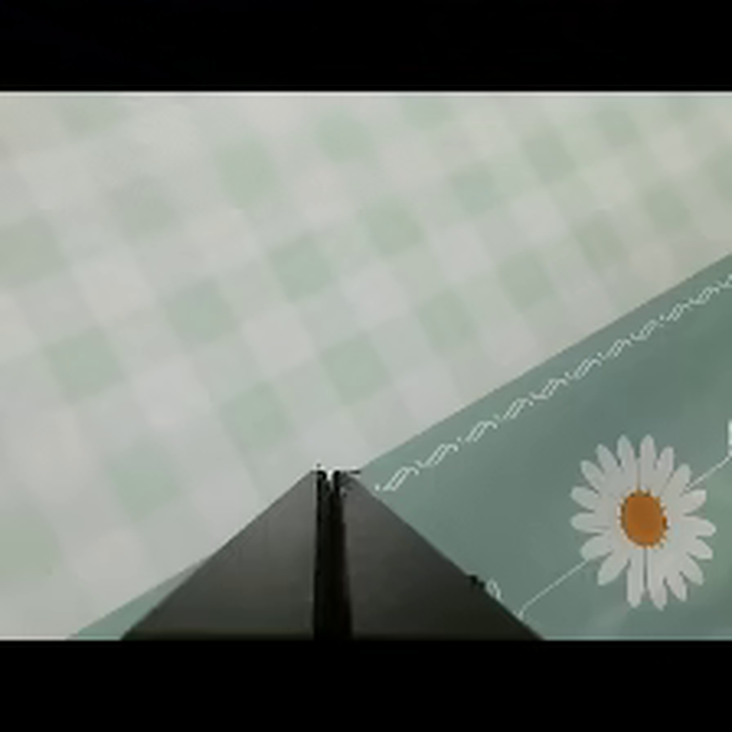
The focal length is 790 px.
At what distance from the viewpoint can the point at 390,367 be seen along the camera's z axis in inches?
21.02

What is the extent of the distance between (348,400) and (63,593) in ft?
0.682

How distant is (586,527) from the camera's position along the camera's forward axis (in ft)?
1.808

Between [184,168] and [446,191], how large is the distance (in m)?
0.190

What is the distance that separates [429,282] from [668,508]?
24.1cm

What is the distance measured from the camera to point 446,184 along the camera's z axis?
58.1 cm

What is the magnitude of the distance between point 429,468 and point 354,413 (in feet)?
0.207

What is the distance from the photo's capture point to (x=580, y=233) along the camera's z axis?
608 mm

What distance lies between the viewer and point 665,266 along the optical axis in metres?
0.628

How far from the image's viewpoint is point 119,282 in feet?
1.613

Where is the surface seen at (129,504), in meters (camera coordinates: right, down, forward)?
(-0.125, 0.075, 0.463)

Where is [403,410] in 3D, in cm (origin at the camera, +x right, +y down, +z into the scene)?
(4.2, 2.1, 53.0)

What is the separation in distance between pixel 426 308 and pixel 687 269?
0.782 ft

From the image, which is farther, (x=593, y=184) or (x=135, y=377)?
(x=593, y=184)

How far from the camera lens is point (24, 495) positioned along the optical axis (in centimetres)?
44.7

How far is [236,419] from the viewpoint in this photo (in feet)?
1.622

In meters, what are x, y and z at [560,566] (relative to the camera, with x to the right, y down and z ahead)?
(0.150, 0.129, 0.538)

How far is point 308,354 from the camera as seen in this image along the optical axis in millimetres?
518

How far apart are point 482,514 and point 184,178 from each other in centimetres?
30.0

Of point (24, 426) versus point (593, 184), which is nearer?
point (24, 426)
